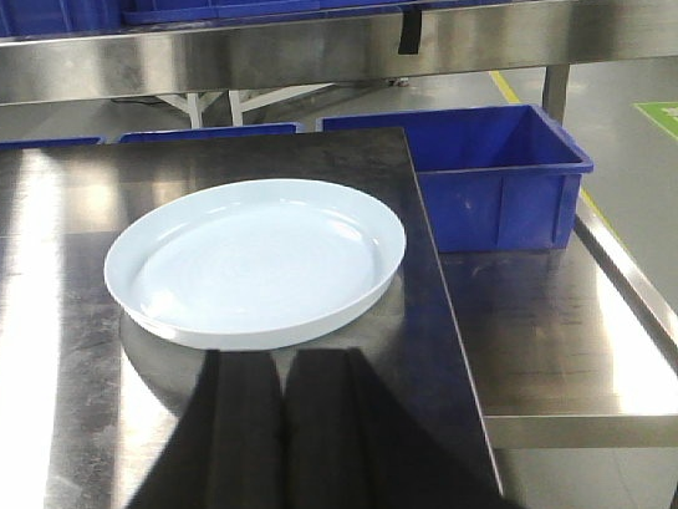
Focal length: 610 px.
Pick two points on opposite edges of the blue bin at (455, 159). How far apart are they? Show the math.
True size ≈ 29.5 cm
Opposite edges: (453, 109), (459, 251)
Size in pixels = √((459 − 453)² + (251 − 109)²) = 142 px
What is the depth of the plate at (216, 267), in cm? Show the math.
True size ≈ 17.8 cm
Opposite edges: (104, 275), (402, 254)
Size in pixels = √((402 − 104)² + (275 − 254)²) = 299 px
Distance = focal length × true size ÷ size in pixels = 610 × 17.8 ÷ 299 = 36.3 cm
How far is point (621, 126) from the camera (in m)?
2.604
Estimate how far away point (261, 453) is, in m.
0.084
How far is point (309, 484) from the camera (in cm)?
7.9
